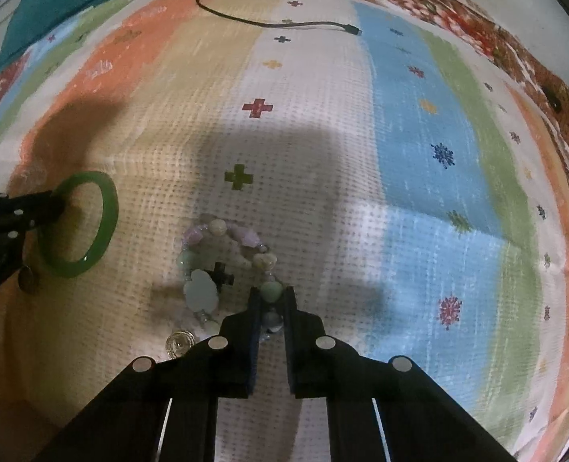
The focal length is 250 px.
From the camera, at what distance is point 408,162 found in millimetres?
149

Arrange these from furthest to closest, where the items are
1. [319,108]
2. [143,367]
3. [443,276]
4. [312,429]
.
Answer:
[319,108] → [443,276] → [312,429] → [143,367]

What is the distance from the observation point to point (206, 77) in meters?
0.16

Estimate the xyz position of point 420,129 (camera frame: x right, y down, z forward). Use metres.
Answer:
(0.108, -0.081, 0.162)

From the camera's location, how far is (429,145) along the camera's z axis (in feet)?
0.52

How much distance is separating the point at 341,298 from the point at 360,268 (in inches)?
0.73

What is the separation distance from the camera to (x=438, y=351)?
11.3cm

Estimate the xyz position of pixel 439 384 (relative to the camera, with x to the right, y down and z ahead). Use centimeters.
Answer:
(9.8, 9.3, 10.8)

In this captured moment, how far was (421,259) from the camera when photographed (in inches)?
4.99

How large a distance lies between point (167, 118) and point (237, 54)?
0.09 m

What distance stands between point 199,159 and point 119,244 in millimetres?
68

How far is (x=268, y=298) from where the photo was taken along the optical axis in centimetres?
11.2

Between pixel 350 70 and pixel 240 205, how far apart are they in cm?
15.8

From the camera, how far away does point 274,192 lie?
0.13 m

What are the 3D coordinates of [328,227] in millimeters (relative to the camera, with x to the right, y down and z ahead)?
(23, -2, 126)

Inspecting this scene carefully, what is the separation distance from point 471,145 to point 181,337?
0.27 metres

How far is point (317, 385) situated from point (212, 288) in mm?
71

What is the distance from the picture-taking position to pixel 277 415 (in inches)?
3.82

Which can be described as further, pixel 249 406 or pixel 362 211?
pixel 362 211

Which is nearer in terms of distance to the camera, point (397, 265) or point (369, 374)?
point (369, 374)

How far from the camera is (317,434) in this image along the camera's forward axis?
9.4 cm

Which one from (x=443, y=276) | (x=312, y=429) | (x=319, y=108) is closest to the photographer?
(x=312, y=429)

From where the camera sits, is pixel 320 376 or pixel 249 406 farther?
pixel 249 406
